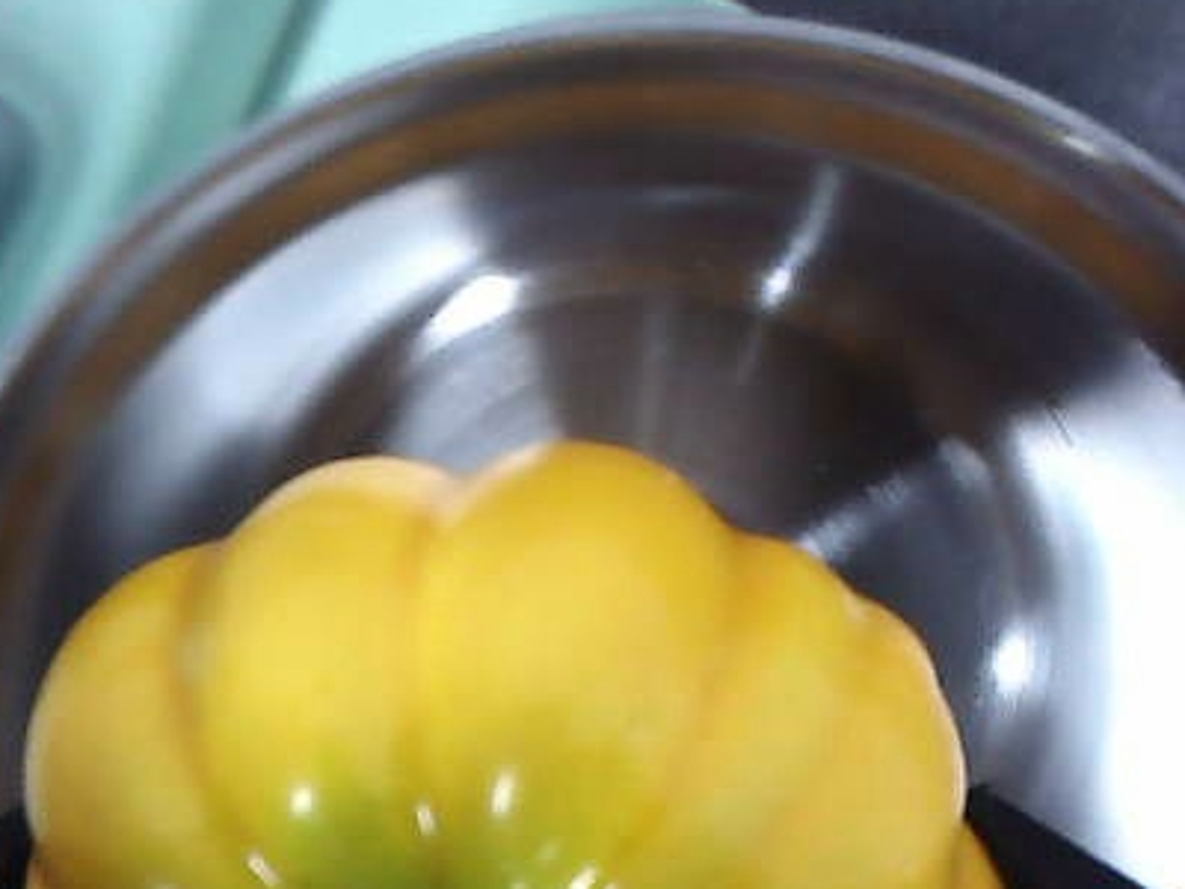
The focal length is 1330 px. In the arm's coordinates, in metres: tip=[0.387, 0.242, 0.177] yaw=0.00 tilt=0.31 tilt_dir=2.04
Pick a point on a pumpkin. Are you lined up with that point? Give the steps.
Pumpkin: at (508, 795)
Spot straight below the gripper: (511, 844)
Error right in the image ≈ 0.004 m
Error up in the image ≈ 0.016 m
Image right, in the arm's axes = (cos(yaw), sin(yaw)) = (cos(0.00), sin(0.00)) = (1.000, 0.000)
Image up, in the arm's axes = (-sin(yaw), cos(yaw)) = (0.000, 1.000)
Move = error right × image right + error up × image up = 0.004 × (1.000, 0.000) + 0.016 × (0.000, 1.000) = (0.004, 0.016) m
Goal = tip + move = (0.387, 0.242) + (0.004, 0.016) = (0.391, 0.258) m
Distance to move = √(0.004² + 0.016²) = 0.016 m
Lined up (within 0.02 m)? 0.016 < 0.02, so yes
